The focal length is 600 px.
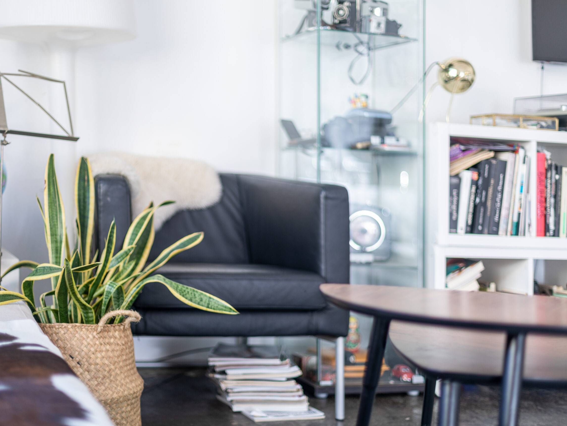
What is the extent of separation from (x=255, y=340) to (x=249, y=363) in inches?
29.4

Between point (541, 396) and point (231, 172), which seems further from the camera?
point (231, 172)

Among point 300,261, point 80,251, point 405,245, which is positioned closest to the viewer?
point 80,251

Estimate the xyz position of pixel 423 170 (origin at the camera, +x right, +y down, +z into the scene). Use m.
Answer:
(0.54, -0.16, 2.32)

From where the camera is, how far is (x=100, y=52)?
8.32 ft

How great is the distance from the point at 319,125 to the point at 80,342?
1.28 metres

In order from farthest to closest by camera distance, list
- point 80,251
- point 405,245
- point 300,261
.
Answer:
point 405,245
point 300,261
point 80,251

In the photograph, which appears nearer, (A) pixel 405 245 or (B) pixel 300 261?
(B) pixel 300 261

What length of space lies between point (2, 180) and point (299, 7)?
145cm

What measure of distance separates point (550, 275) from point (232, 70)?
1754 mm

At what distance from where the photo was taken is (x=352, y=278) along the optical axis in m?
2.38

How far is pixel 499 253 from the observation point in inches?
90.0

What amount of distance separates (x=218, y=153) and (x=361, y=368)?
1.14 meters

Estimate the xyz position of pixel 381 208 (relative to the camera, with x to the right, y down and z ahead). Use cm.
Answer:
(39, -2, 238)

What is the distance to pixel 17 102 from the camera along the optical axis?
240 centimetres

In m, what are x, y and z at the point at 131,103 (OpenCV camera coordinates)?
(-0.66, -0.47, 2.58)

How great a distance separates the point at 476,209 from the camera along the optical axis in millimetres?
2313

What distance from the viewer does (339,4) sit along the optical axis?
2.35m

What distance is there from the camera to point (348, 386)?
211 cm

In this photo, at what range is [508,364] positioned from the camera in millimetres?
659

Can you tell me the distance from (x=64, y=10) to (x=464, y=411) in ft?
6.20

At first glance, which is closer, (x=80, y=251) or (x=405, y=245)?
(x=80, y=251)

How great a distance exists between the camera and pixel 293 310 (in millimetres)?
1798
